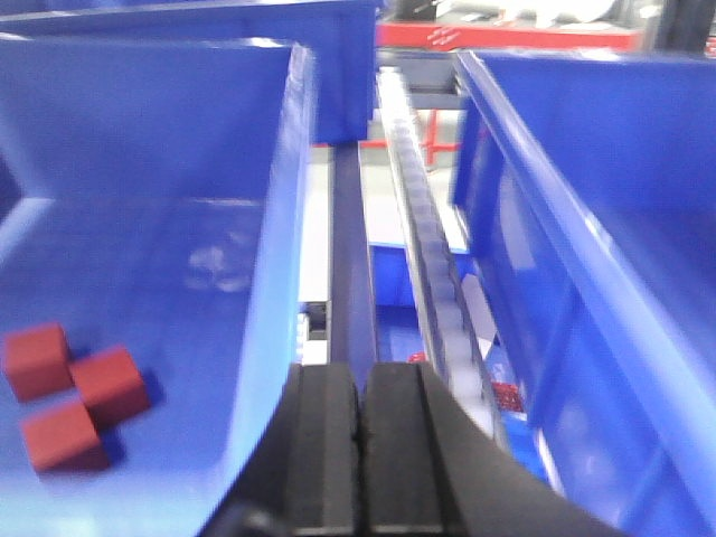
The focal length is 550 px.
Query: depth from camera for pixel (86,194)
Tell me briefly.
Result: The estimated depth of pixel (86,194) from the camera is 60.0 cm.
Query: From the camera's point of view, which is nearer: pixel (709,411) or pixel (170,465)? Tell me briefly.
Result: Between pixel (170,465) and pixel (709,411), the nearer to the camera turns out to be pixel (709,411).
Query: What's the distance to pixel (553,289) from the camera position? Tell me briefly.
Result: From the viewpoint of this photo, pixel (553,289) is 35.2 cm away.
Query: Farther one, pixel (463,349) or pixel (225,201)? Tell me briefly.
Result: Seen from the camera, of pixel (463,349) and pixel (225,201) the further one is pixel (225,201).
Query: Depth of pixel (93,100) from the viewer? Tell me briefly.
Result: The distance between the lens and pixel (93,100) is 54.3 cm.
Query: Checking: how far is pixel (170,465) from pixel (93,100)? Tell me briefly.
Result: The distance separating pixel (170,465) and pixel (93,100) is roughly 36.9 cm.
